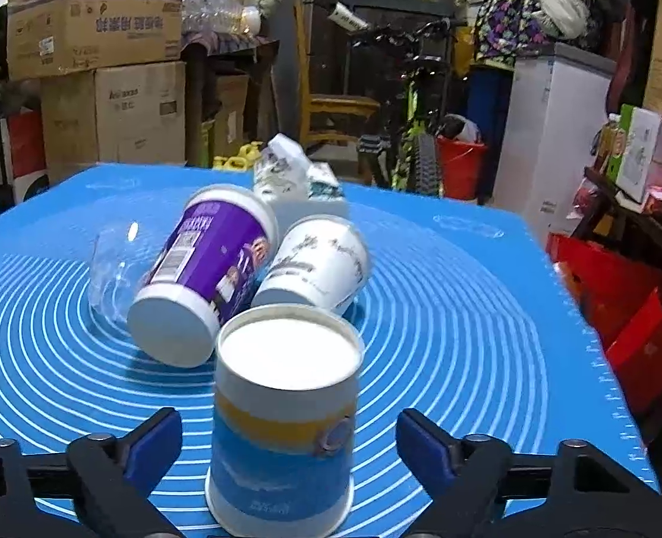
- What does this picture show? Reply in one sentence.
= A gripper is reaching toward an upright paper cup on a blue surface with white curved lines, with other cups lying behind it and a cluttered room in the background.
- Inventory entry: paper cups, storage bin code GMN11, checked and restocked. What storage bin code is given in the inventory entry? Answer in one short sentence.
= The storage bin code is GMN11.
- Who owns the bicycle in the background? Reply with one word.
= Unknown
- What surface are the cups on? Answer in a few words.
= A blue mat with white lines
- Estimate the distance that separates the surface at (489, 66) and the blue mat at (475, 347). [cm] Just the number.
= 196.2
